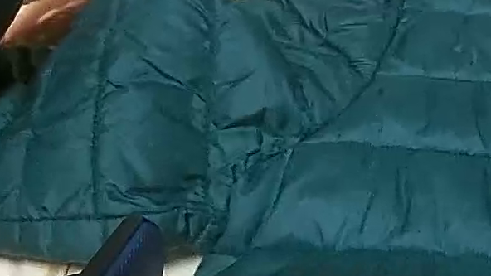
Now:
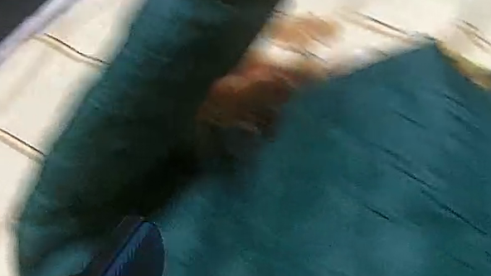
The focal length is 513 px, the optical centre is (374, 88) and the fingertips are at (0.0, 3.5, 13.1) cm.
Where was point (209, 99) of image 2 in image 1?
[15, 23]
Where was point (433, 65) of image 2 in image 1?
out of view
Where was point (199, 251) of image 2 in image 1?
out of view
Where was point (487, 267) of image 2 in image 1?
[201, 124]
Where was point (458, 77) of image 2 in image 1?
out of view
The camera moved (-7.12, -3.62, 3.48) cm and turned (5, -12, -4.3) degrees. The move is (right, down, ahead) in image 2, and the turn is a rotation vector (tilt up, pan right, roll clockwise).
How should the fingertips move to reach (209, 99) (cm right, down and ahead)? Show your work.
Match in image 1: (15, 23)
Lens distortion: too large to triangulate
Depth by eye ≈ 23.1 cm
Right of the camera ≈ -7.7 cm
Down from the camera ≈ 0.5 cm
Offset = (right, down, depth) - fingertips = (-7.7, 0.5, 23.1) - (0.0, 3.5, 13.1) = (-7.7, -3.0, 10.0) cm
Is that point where the fingertips would close? no
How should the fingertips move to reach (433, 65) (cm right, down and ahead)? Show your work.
Match in image 1: out of view, so can't triangulate
Depth by eye ≈ 23.3 cm
Right of the camera = (x - centre x) · depth / focal length = (433 - 374) · 23.3 / 513 = 2.7 cm
Down from the camera = (y - centre y) · depth / focal length = (65 - 88) · 23.3 / 513 = -1.0 cm
Offset = (right, down, depth) - fingertips = (2.7, -1.0, 23.3) - (0.0, 3.5, 13.1) = (2.7, -4.5, 10.2) cm
Is that point where the fingertips would close? no
